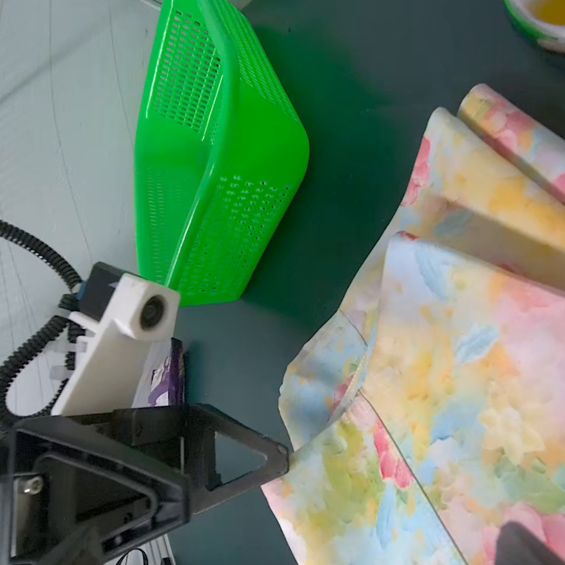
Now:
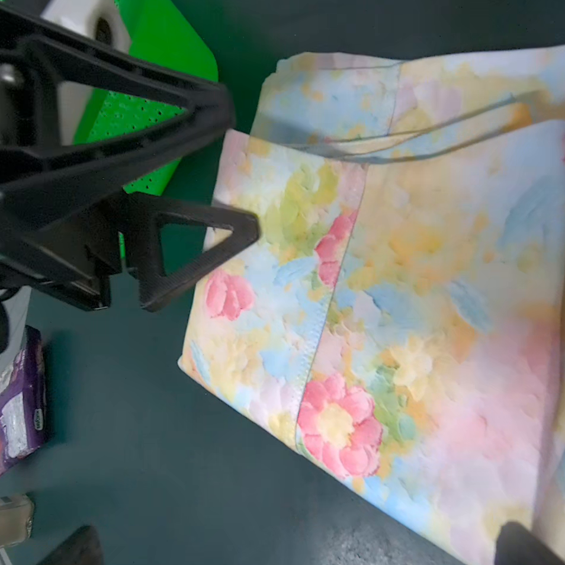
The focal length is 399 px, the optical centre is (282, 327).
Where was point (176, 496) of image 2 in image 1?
[255, 521]
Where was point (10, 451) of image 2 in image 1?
hidden
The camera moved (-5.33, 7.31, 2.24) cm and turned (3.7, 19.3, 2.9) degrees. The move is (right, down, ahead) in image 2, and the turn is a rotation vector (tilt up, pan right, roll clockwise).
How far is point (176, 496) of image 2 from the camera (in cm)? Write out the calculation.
In image 1: (255, 521)
Lens distortion: small, but non-square pixels can throw off triangulation
Depth by eye ≈ 30.5 cm
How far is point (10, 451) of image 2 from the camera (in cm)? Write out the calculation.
In image 1: hidden, so can't triangulate
Depth by eye ≈ 46.8 cm
